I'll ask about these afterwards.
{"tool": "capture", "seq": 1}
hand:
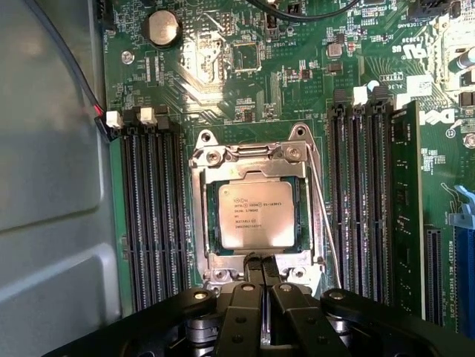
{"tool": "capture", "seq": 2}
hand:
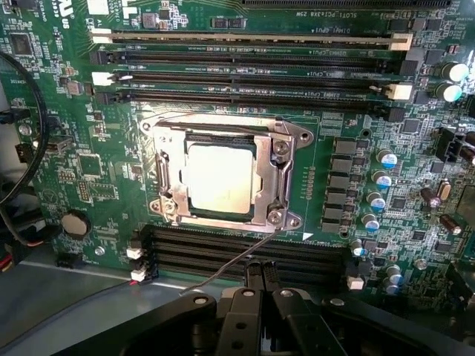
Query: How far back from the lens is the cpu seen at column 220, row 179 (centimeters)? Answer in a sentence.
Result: I'd say 17.4 centimetres.
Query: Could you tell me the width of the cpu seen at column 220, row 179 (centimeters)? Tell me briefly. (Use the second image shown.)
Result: Roughly 4.4 centimetres.
